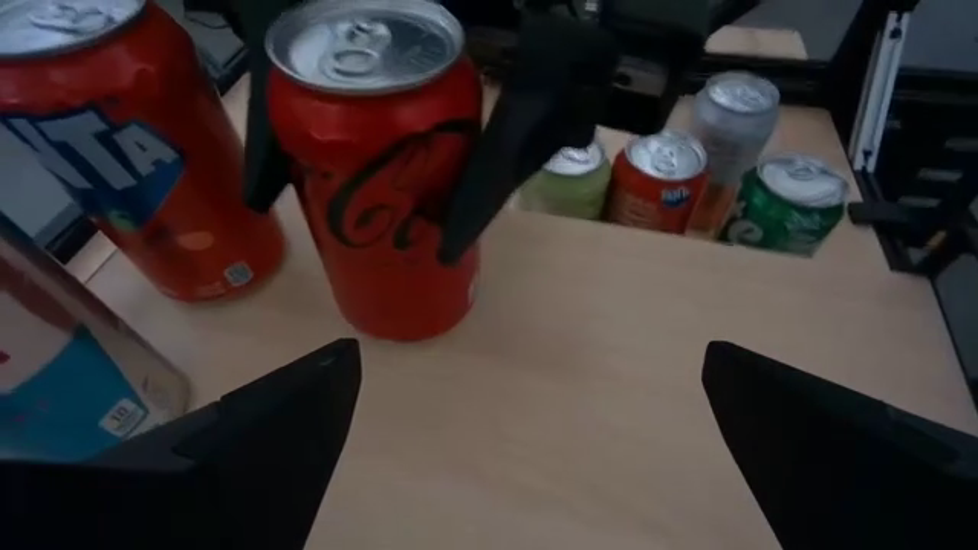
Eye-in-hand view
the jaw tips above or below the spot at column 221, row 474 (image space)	above
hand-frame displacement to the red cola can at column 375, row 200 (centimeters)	4.5 to the left, then 2.7 up, then 5.1 forward
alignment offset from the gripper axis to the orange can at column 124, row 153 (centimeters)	13.4 to the left, then 3.9 up
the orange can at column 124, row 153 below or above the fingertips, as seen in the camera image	above
